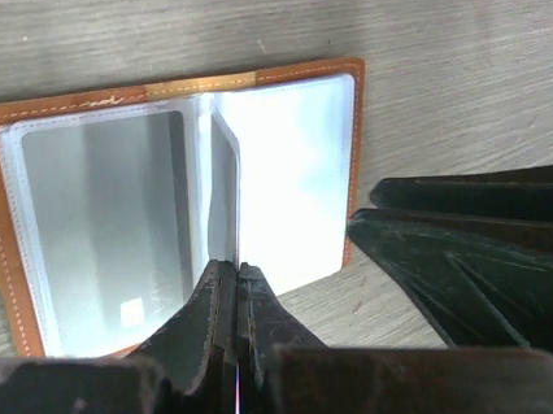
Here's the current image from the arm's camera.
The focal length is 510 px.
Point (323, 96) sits 0.220 metres from the camera.
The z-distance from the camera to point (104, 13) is 0.164 metres.
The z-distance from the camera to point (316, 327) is 0.270 metres.
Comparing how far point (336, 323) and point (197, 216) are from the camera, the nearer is point (197, 216).
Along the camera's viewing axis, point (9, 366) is 0.033 metres out.
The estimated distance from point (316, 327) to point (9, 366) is 0.245 metres.
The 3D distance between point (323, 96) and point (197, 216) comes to 0.074 metres.
